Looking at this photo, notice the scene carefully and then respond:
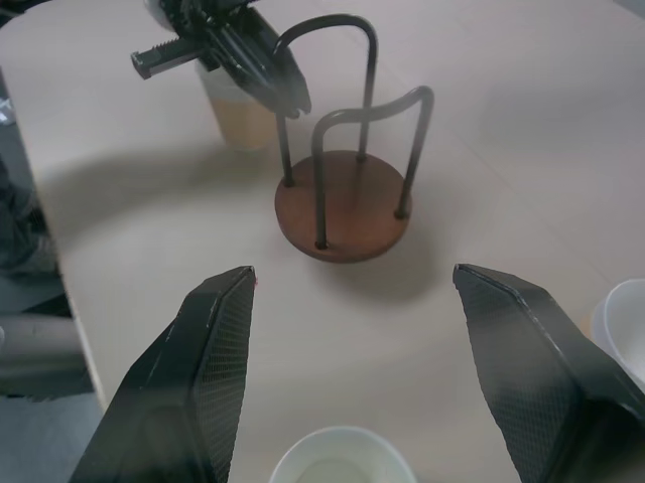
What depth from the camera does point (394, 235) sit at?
11.97 inches

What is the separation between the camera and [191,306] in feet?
0.25

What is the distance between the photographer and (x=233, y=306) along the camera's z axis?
3.22 inches

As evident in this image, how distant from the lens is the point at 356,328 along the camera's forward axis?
30.6 cm

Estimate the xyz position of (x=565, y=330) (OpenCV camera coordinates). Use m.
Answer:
(0.042, 0.015, 0.067)

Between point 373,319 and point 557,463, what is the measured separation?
0.816 ft

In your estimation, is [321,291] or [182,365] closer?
[182,365]

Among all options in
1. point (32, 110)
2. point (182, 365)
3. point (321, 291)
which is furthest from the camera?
point (32, 110)

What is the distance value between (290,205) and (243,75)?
0.385 ft

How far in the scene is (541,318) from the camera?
0.07 meters

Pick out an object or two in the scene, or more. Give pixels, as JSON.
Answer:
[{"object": "holder", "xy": [343, 216]}]

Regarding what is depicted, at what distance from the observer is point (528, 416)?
0.07 metres

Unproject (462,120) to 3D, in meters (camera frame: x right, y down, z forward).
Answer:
(0.157, -0.133, 0.430)

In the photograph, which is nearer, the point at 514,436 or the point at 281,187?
the point at 514,436

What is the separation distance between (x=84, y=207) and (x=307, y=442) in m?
0.29

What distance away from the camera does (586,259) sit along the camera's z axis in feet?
1.16

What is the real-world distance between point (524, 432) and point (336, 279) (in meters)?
0.25

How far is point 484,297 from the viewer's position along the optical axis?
0.09m
